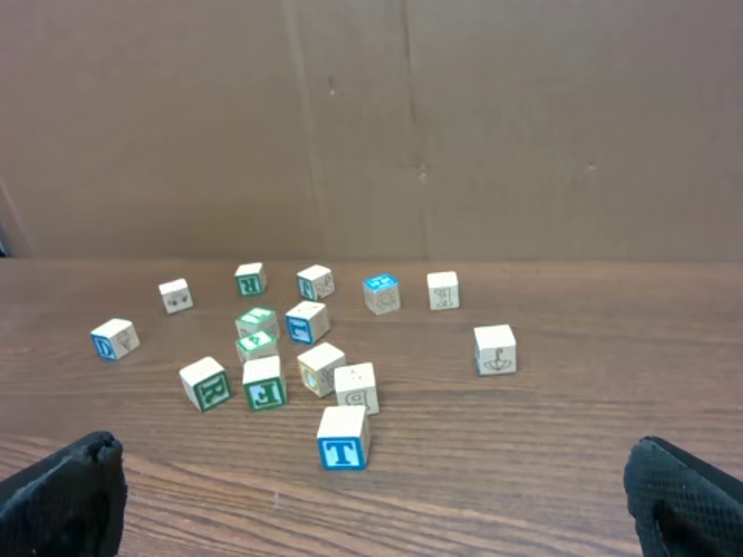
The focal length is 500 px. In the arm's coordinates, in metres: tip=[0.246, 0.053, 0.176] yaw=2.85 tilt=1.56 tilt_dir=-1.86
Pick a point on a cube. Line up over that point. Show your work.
Cube: at (341, 435)
Where the gripper would land: below the picture
Offset right in the picture ~ -0.050 m
Offset up in the picture ~ 0.184 m
Picture right, in the arm's axes = (cos(yaw), sin(yaw)) = (cos(2.85), sin(2.85)) = (-0.958, 0.287)
Picture up, in the arm's axes = (-sin(yaw), cos(yaw)) = (-0.287, -0.958)
Move = offset right * picture right + offset up * picture up = -0.050 * (-0.958, 0.287) + 0.184 * (-0.287, -0.958) = (-0.005, -0.191) m
Goal = tip + move = (0.246, 0.053) + (-0.005, -0.191) = (0.241, -0.138) m
Distance to move = sqrt((-0.005)**2 + (-0.191)**2) = 0.191 m
Lined up already (within 0.02 m)? 0.191 >= 0.02, so no
